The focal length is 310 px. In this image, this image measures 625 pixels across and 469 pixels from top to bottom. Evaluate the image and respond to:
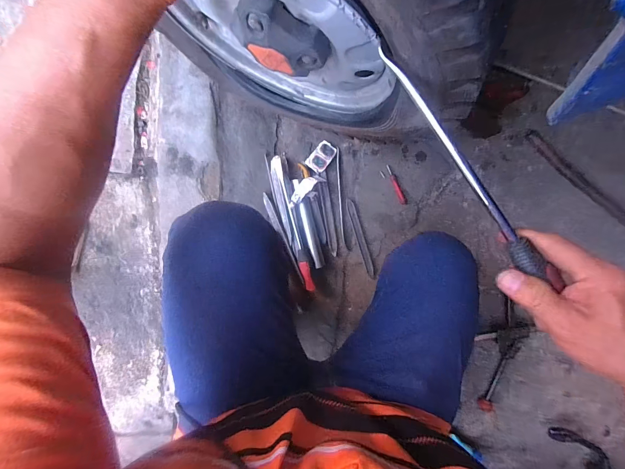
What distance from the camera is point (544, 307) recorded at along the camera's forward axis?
236 millimetres

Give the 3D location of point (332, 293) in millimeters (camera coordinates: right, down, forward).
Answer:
(47, 139, 727)

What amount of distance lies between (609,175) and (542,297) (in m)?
0.689

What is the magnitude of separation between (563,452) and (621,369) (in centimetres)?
80.2

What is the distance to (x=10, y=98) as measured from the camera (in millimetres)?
176

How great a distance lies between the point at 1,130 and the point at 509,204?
2.788 ft

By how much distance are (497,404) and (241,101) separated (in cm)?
93.9

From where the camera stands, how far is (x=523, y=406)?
767mm

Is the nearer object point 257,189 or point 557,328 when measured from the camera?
point 557,328

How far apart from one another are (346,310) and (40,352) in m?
0.606

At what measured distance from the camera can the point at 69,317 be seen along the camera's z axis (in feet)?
0.678

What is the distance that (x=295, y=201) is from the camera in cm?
65.0

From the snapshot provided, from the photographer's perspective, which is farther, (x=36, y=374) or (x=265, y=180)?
(x=265, y=180)

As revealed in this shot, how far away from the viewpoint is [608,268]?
0.229 meters

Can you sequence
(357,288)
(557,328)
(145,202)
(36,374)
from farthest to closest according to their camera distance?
(357,288)
(145,202)
(557,328)
(36,374)

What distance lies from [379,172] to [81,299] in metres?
0.714

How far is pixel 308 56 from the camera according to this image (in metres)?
0.374

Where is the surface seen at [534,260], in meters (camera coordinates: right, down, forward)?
(0.184, 0.021, 0.257)

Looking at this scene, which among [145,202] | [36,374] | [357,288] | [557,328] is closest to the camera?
[36,374]

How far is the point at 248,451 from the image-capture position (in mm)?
253

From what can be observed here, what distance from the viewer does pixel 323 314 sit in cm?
72.8

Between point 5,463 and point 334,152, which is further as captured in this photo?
point 334,152

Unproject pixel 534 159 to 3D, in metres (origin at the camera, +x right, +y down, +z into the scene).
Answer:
(0.485, -0.163, 0.679)
